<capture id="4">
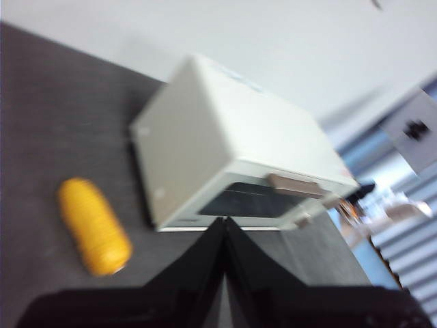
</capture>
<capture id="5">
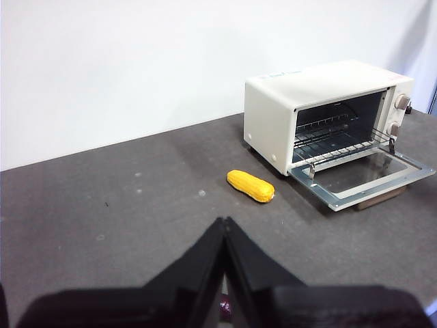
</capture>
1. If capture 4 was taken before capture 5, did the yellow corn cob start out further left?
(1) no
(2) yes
2
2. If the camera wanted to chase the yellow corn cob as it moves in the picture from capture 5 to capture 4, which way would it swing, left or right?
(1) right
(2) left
2
